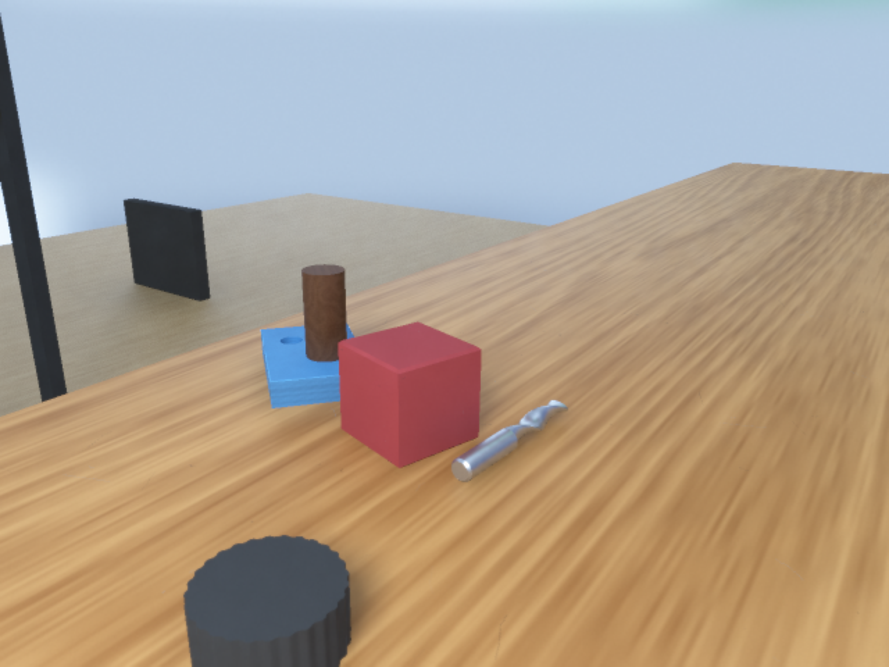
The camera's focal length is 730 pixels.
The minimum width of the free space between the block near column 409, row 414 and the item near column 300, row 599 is 8.0 centimetres.
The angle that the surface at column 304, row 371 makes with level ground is 1 degree.
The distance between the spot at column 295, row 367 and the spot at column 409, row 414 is 9.6 centimetres.
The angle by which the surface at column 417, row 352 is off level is 0 degrees.
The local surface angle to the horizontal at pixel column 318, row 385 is 90 degrees.
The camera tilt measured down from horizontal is 20 degrees.
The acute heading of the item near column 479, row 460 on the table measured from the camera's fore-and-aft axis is 38 degrees.
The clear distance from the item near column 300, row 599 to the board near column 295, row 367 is 13.7 centimetres.
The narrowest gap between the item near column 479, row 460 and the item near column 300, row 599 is 8.2 centimetres.
